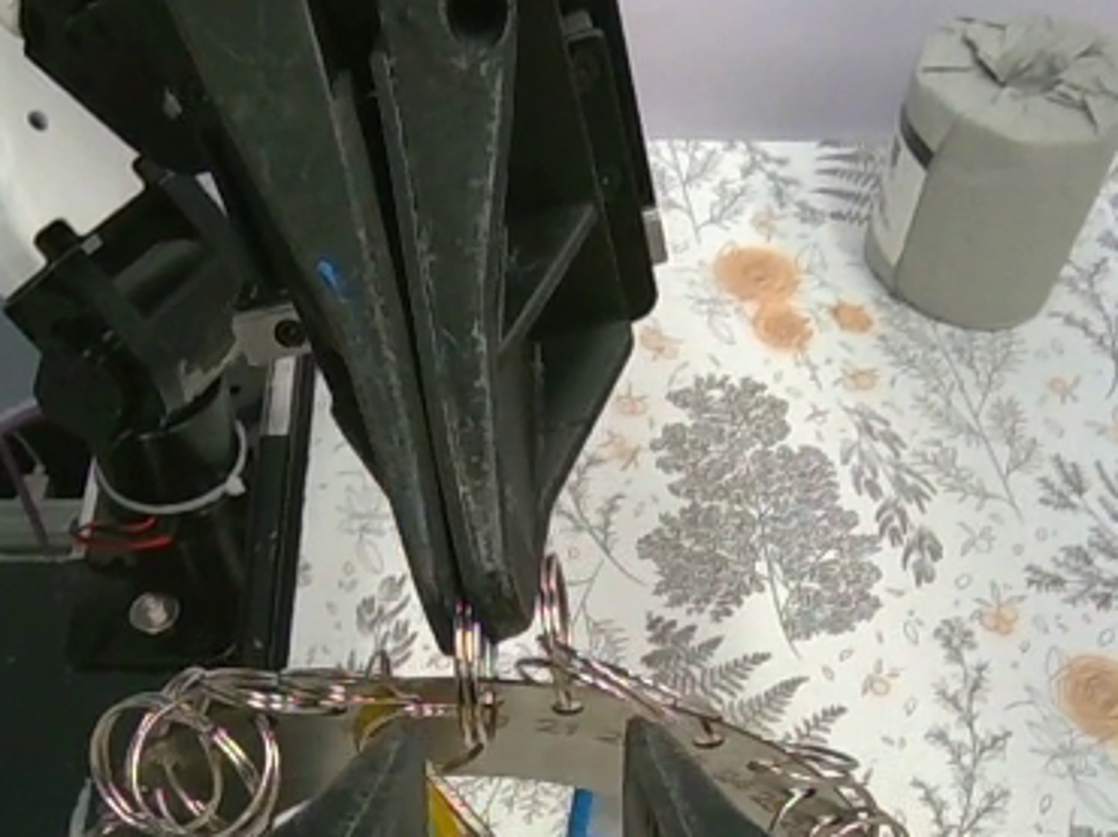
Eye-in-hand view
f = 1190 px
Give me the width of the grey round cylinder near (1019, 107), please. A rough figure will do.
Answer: ~10 centimetres
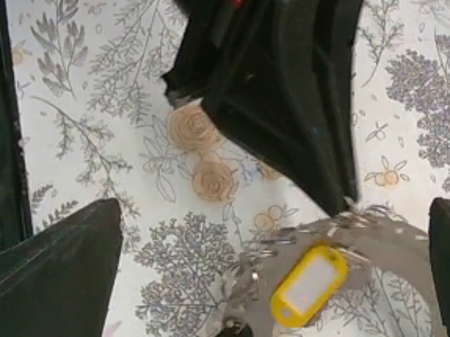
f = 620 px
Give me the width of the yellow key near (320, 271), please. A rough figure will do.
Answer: ~3 centimetres
